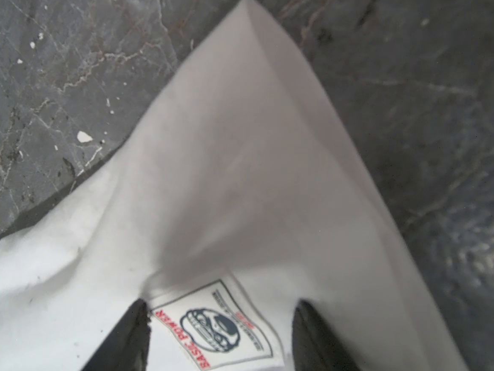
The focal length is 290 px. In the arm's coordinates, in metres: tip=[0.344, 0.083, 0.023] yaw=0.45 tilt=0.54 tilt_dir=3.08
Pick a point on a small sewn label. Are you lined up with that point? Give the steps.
Small sewn label: at (212, 319)
Spot straight below the gripper: (230, 298)
Offset right in the image: about -0.007 m
Offset up in the image: about -0.010 m
Image right, in the arm's axes = (cos(yaw), sin(yaw)) = (cos(0.45), sin(0.45)) = (0.900, 0.435)
Image up, in the arm's axes = (-sin(yaw), cos(yaw)) = (-0.435, 0.900)
Move = offset right * image right + offset up * image up = -0.007 * (0.900, 0.435) + (-0.010) * (-0.435, 0.900) = (-0.002, -0.012) m
Target = tip + move = (0.344, 0.083) + (-0.002, -0.012) = (0.342, 0.071) m
Length of the move = sqrt((-0.002)^2 + (-0.012)^2) = 0.012 m
Lined up (within 0.02 m)? 0.012 < 0.02, so yes
